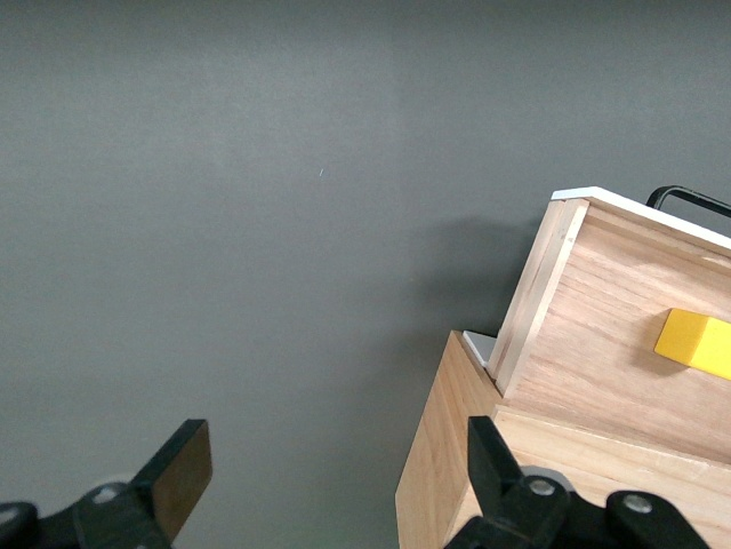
Input: How far from the tips of my gripper is the small yellow block located at (697, 340) (m)?
Output: 0.390 m
Input: How far from the tips of my gripper is the black handle located at (693, 197) (m)?
Output: 0.413 m
